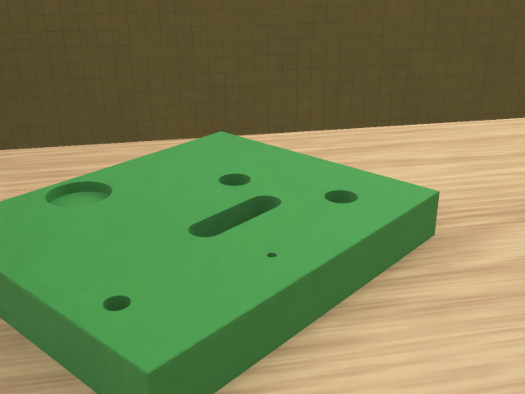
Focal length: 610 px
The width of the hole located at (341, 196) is 0.7 inches.
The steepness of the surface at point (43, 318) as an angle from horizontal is 90 deg.
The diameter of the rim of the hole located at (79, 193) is 1.5 inches.
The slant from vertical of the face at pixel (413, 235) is 0 deg.
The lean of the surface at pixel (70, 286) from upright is 90 deg.
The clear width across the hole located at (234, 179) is 0.8 inches.
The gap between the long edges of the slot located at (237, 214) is 0.7 inches.
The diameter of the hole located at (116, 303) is 0.4 inches.
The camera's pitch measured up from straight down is 67 deg.
